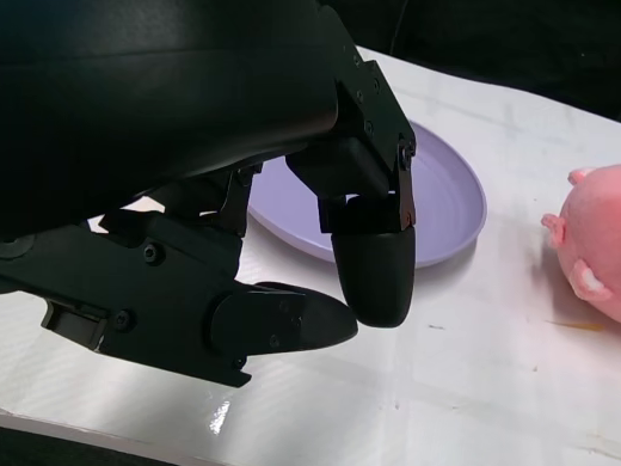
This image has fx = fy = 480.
Distance, the surface at (271, 28) to the surface at (444, 368)? In m, please. Answer: 0.230
I'd like the distance from the camera to the surface at (448, 115). In m, please. Answer: 0.491
Can you tell how far the surface at (444, 368) is from the camera? In m, please. Answer: 0.262
Estimate the camera's range to the surface at (539, 245). In m, please. Answer: 0.365
What's the camera depth reading for the surface at (271, 28)? In m, please. Answer: 0.078
What distance is the surface at (251, 13) from the camera at? In m, please. Answer: 0.075
Give me the difference in range between the surface at (331, 369) and the surface at (229, 14), the first being farther. In m, please. Answer: 0.175
